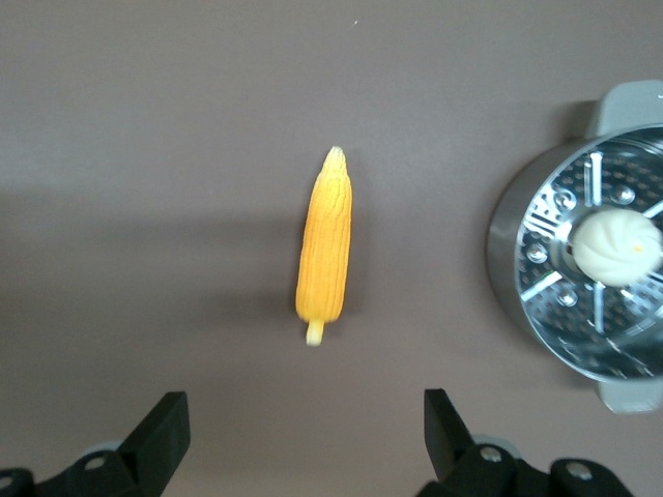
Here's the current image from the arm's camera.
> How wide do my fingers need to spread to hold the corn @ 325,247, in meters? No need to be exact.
It measures about 0.05 meters.
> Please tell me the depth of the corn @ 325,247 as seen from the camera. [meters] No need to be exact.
It's about 0.40 meters away.
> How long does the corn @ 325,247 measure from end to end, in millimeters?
Somewhere around 214 millimeters.
